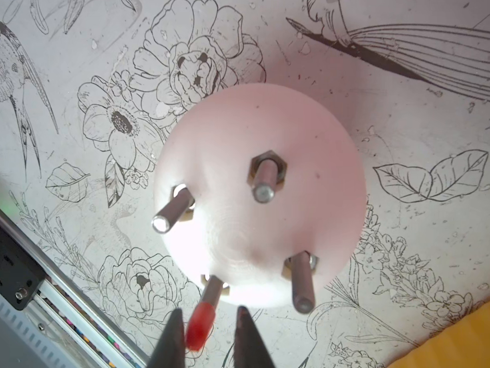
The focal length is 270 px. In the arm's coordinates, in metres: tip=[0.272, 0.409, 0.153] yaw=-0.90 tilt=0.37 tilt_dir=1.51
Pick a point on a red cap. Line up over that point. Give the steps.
Red cap: pixel (199, 328)
Going straight down, the gripper lands at: (211, 320)
Offset right in the picture ≈ -0.003 m
Offset up in the picture ≈ -0.002 m
Picture right, in the arm's axes = (cos(yaw), sin(yaw)) = (cos(-0.90), sin(-0.90)) = (0.622, -0.783)
Picture up, in the arm's axes = (-sin(yaw), cos(yaw)) = (0.783, 0.622)
Move = offset right × picture right + offset up × picture up = -0.003 × (0.622, -0.783) + (-0.002) × (0.783, 0.622) = (-0.003, 0.001) m
Target = tip + move = (0.272, 0.409) + (-0.003, 0.001) = (0.269, 0.410) m
Length of the move = √((-0.003)² + 0.001²) = 0.003 m
Lined up already (within 0.02 m)? 0.003 < 0.02, so yes
